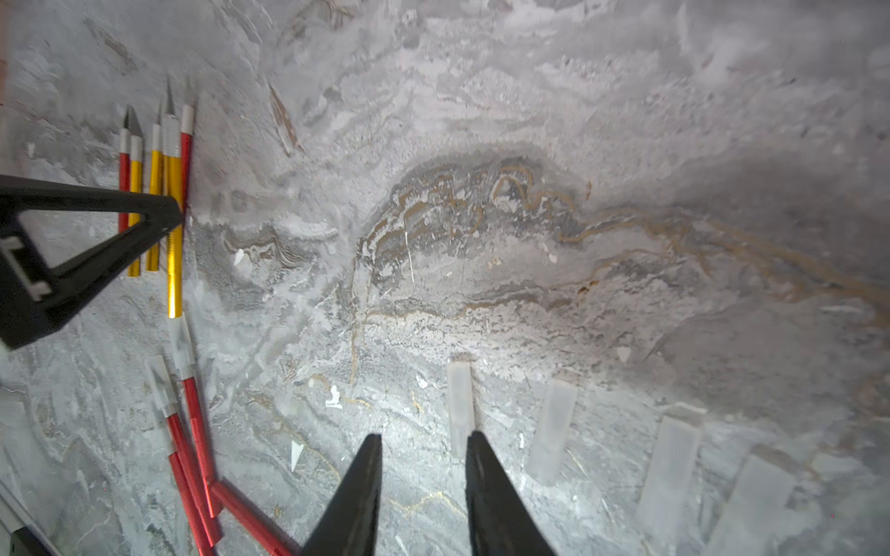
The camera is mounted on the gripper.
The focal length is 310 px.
Straight-line distance, gripper fingertips to the loose caps? (in inches)
Answer: 2.4 inches.
